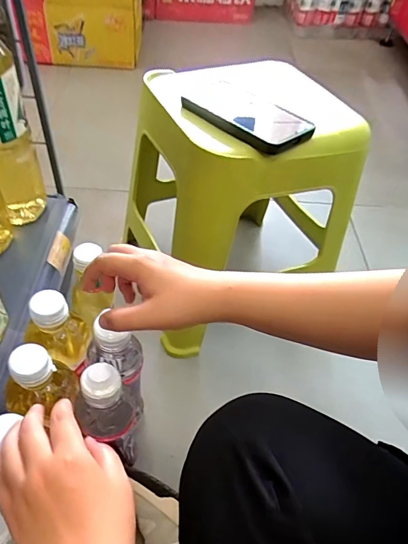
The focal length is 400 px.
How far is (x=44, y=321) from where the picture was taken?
41.6 centimetres

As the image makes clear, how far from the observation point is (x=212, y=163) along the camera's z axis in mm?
497

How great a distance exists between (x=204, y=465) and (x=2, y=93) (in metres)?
0.490

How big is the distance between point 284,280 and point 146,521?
0.306 m

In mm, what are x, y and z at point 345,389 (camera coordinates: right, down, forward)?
(230, 197, 653)

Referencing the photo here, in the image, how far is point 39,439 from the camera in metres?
0.262

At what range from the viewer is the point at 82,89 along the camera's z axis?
1.411 metres

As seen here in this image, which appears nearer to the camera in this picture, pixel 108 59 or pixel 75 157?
pixel 75 157

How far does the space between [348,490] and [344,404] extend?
338mm

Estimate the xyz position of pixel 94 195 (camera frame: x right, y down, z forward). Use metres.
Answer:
(-0.254, -0.166, 0.940)

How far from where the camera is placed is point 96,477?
0.246 meters

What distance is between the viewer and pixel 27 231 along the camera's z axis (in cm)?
63.1

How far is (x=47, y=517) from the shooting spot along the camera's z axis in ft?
0.728

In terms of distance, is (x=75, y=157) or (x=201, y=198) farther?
(x=75, y=157)

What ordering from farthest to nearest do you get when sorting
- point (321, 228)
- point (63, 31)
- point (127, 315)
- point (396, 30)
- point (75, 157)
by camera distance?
point (396, 30) > point (63, 31) > point (75, 157) > point (321, 228) > point (127, 315)

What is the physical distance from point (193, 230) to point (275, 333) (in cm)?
21.9

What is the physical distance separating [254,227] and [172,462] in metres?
0.571

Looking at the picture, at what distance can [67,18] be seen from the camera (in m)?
1.293

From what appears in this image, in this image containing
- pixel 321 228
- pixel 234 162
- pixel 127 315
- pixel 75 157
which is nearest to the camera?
pixel 127 315

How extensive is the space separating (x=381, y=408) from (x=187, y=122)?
50.8 cm

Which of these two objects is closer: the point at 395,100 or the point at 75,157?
the point at 75,157

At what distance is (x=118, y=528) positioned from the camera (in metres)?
0.231

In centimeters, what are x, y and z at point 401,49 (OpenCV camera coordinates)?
(68.5, -75.6, 170.2)
